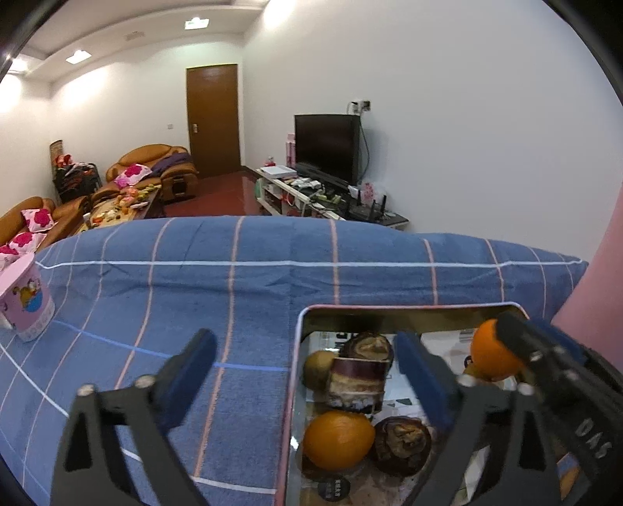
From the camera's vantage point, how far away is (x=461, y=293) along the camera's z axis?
0.186m

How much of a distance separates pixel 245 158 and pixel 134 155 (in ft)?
6.427

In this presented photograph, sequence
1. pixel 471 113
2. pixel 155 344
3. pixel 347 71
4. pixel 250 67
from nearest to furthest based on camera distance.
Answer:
1. pixel 155 344
2. pixel 471 113
3. pixel 347 71
4. pixel 250 67

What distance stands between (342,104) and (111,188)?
288.6cm

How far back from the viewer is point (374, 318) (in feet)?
0.542

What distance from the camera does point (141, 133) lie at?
8.971 feet

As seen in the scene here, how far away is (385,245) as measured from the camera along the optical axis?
0.205 meters

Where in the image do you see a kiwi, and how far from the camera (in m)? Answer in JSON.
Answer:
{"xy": [317, 367], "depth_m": 0.143}

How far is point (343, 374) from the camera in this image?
0.118m

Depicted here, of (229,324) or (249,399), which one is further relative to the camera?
(229,324)

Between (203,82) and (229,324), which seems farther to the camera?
(203,82)

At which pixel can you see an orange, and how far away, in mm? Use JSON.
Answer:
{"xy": [338, 439], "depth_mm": 96}

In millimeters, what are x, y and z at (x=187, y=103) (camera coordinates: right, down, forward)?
(-1906, -2664, 2880)

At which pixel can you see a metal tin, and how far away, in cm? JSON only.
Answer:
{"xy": [300, 331], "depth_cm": 13.9}

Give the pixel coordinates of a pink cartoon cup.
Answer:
(23, 300)

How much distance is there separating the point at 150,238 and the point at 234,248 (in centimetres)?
10.5

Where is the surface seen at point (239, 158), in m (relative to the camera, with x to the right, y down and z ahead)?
(-1.168, -1.948, 3.883)

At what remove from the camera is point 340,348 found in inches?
6.60

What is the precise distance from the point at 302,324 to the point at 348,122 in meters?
1.414

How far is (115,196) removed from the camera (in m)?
2.191

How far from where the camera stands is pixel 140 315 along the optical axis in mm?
190

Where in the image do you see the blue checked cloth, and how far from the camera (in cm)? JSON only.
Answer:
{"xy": [233, 280], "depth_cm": 19.8}
